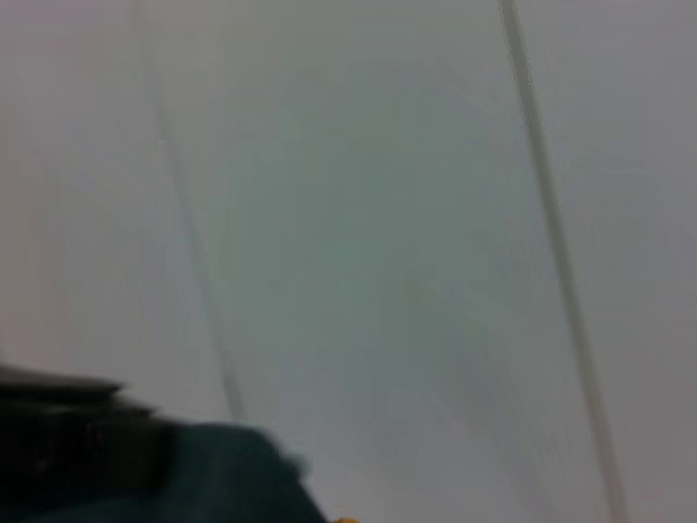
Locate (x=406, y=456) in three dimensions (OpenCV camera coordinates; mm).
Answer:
(42, 142, 479)

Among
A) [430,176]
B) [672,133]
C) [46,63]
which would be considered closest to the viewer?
[672,133]

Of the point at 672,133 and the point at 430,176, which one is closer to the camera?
the point at 672,133

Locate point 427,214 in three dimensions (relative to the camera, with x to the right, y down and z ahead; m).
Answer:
(0.052, -0.031, 0.429)

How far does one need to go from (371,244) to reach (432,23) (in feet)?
0.490

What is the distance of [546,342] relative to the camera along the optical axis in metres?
0.389

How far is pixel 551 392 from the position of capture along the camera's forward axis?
1.291 feet

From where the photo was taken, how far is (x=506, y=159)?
0.386 meters

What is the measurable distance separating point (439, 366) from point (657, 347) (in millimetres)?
143

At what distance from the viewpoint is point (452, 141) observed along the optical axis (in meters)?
0.407

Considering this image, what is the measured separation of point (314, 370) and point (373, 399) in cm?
6.0

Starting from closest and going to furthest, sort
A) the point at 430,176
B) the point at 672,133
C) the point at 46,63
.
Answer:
the point at 672,133 < the point at 430,176 < the point at 46,63

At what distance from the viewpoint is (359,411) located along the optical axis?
19.76 inches

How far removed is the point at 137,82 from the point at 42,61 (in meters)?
0.184

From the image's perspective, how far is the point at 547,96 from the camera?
0.363 m

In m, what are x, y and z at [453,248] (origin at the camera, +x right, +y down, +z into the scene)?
(0.067, -0.008, 0.420)

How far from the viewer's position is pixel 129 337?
2.347 ft

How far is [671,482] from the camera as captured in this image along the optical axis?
0.352m

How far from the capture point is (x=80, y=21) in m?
0.658

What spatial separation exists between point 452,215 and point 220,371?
0.986 feet

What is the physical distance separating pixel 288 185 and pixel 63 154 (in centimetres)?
35.4

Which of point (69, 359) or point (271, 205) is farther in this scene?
point (69, 359)

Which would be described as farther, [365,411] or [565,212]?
[365,411]
